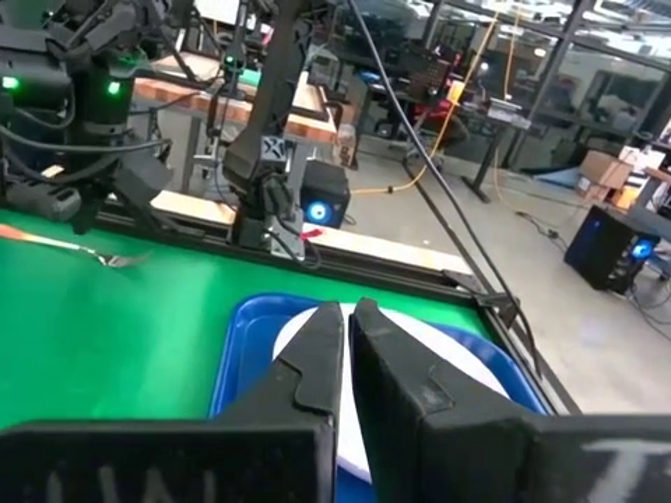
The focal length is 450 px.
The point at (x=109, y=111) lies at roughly 0.419 m from the camera.
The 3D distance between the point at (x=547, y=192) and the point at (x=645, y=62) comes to 1.499 m.
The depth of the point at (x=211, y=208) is 0.723 m.
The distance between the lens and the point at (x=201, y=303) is 0.527 m.
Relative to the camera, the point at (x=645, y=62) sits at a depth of 4.579 m.
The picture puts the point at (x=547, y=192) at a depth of 5.008 m.
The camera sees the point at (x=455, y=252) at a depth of 3.101 m.
